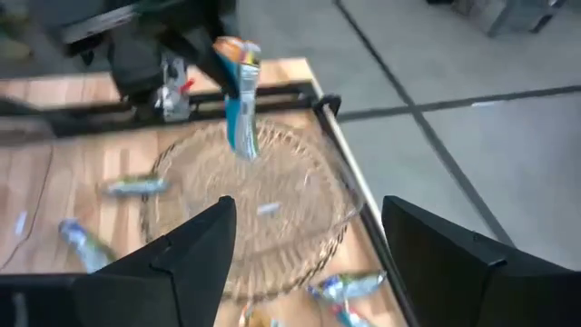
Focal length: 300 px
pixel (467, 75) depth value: 8 feet
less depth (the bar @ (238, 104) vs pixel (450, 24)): the bar @ (238, 104)
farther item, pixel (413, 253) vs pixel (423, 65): pixel (423, 65)
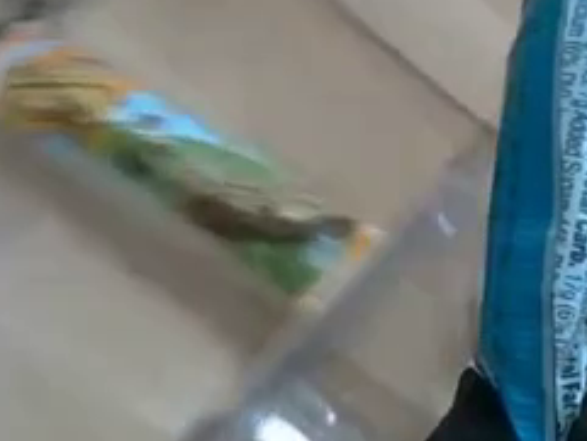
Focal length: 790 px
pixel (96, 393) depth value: 1 foot
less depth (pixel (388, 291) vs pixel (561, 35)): pixel (561, 35)
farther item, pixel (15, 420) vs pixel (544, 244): pixel (15, 420)
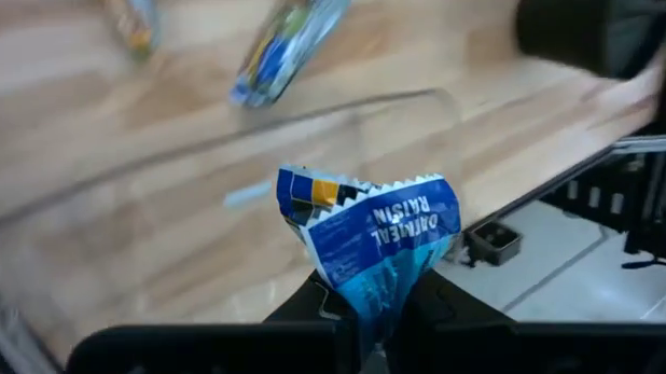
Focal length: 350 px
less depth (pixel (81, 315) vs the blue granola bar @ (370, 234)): the blue granola bar @ (370, 234)
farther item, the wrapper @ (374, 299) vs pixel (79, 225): pixel (79, 225)
